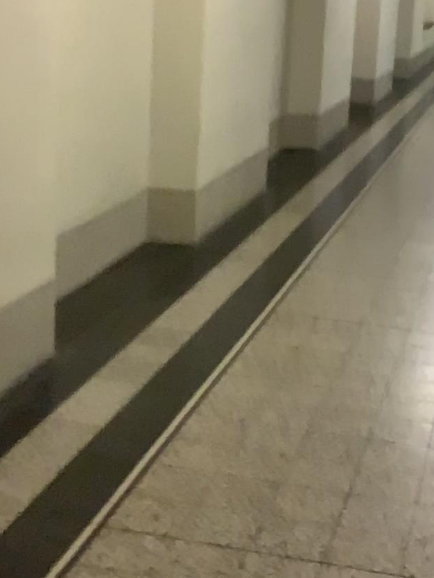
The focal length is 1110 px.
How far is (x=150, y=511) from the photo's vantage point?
3193 mm

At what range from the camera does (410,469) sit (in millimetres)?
3497

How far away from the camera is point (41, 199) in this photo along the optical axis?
4.15 m

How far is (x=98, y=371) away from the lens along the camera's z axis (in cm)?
425

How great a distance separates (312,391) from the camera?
409 centimetres

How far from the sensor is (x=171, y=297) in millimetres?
5037

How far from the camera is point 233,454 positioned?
141 inches

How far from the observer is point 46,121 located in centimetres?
427
